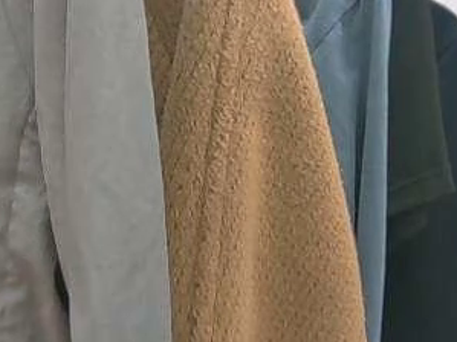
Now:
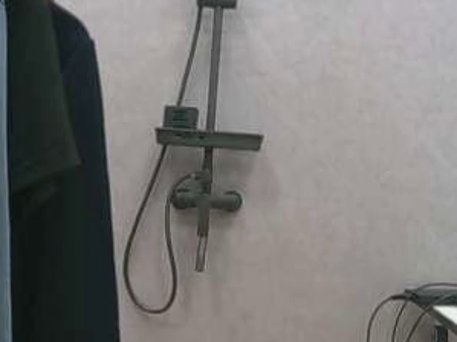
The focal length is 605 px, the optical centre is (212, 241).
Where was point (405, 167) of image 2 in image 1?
out of view
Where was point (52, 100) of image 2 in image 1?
[434, 108]
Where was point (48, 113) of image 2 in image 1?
[428, 125]
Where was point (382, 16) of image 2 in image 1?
out of view
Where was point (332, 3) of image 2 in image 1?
out of view
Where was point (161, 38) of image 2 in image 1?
out of view
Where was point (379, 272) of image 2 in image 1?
out of view
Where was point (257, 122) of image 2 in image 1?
out of view
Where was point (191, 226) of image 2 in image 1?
out of view
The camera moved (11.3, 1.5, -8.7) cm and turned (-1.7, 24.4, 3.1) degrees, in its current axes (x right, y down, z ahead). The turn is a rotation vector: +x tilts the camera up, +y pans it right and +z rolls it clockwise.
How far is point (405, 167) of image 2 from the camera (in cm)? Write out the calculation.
Match in image 1: out of view, so can't triangulate
Depth by eye ≈ 167.8 cm
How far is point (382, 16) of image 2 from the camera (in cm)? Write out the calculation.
Match in image 1: out of view, so can't triangulate
Depth by eye ≈ 163.3 cm
